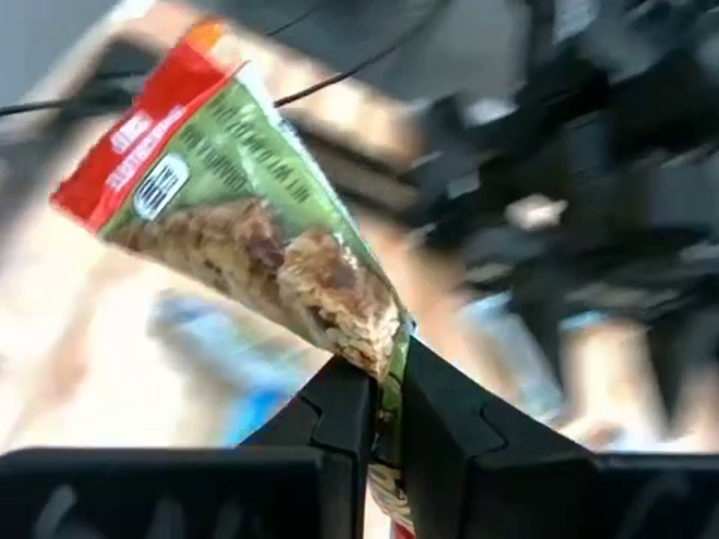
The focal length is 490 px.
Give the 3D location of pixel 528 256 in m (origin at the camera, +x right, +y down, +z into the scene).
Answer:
(0.093, -0.007, 0.273)

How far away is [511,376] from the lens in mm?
444

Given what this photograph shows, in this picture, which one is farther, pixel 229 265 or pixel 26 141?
pixel 26 141

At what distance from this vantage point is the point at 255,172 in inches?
3.52

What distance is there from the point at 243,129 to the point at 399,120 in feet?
1.732

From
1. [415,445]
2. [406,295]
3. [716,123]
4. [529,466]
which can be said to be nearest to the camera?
[529,466]

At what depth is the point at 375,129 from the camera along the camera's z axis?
0.562 m

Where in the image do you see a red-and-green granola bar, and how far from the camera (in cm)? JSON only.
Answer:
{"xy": [247, 225], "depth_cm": 8.9}

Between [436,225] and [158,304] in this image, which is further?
[436,225]

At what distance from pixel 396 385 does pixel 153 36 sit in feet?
1.693

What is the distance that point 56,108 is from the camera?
1.236 feet

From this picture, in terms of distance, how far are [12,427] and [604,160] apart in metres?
0.395

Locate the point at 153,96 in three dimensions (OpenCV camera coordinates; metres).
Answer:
(-0.039, -0.032, 0.089)

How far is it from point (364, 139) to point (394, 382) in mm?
480

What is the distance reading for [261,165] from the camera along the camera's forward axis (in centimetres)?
9.0

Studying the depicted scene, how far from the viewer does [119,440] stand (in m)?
0.287

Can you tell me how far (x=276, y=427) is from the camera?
0.212 ft

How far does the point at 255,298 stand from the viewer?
0.091m
